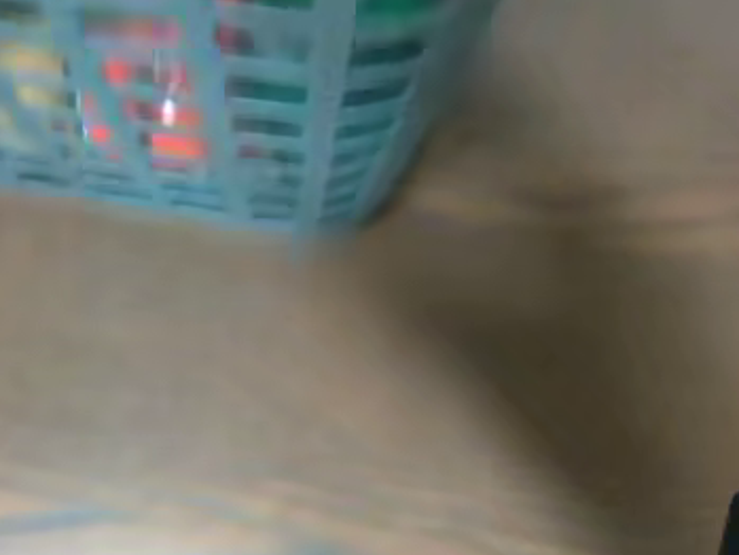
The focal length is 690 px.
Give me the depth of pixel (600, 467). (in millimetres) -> 338 millimetres
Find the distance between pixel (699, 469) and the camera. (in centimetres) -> 34.3 centimetres
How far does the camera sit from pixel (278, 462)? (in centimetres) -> 32.4 centimetres
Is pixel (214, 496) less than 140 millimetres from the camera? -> No
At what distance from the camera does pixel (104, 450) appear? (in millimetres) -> 317 millimetres
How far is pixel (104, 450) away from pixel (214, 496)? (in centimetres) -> 5.7 centimetres
